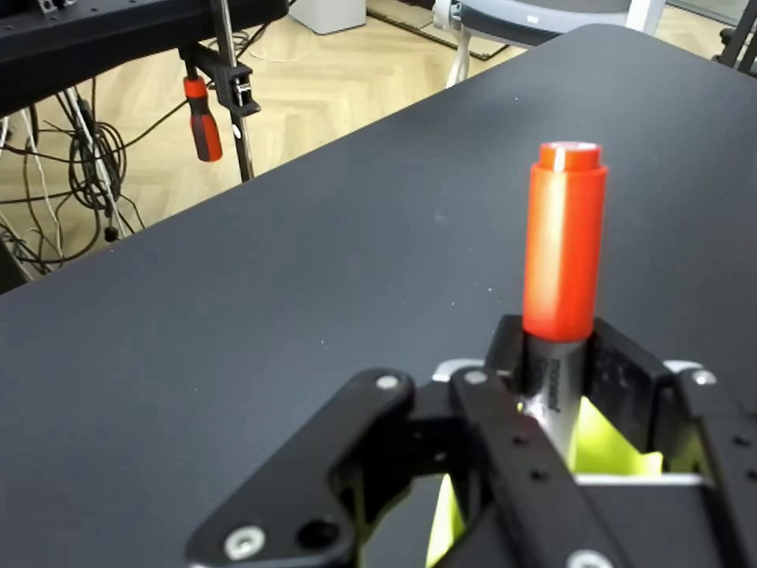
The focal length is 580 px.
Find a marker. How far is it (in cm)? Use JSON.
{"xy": [568, 172], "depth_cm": 13.7}
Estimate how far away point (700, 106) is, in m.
0.565
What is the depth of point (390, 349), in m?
0.323
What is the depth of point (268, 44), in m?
2.175
